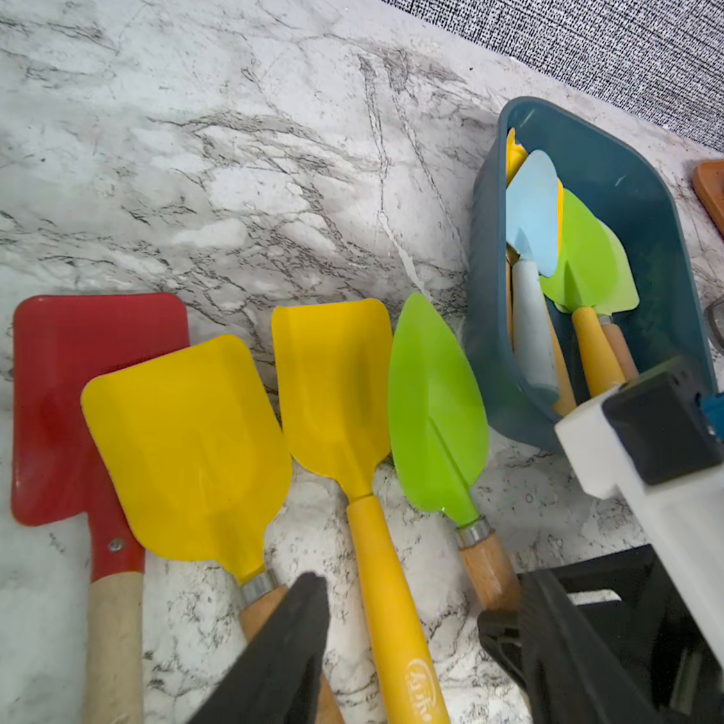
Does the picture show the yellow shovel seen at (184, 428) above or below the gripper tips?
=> above
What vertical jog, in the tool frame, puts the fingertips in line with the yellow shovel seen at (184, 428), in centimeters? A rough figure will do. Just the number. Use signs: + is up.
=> -3
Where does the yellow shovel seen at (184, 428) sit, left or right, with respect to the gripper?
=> left
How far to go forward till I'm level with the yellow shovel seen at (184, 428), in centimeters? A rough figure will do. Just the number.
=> 9
